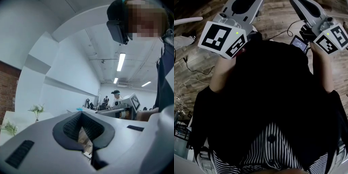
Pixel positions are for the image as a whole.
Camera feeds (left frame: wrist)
### Is the surface at 92,105 more remote from the camera than the surface at 64,88? Reply YES or NO.
YES

### So how far away from us is the surface at 50,47 in this picture?
I'd estimate 0.58 m.

### Has the surface at 36,77 got more than 1 m of space between it and the camera? Reply YES or NO.
NO

### Depth of the surface at 113,56 from the viewer?
Roughly 2.02 m from the viewpoint.

### Tell me the distance between the camera and the surface at 69,42.
Roughly 1.10 m.

### Along the viewing direction, how far away is the surface at 97,59?
I'd estimate 2.25 m.

### Any idea how far the surface at 69,42 is from the surface at 64,88?
About 1.33 m.

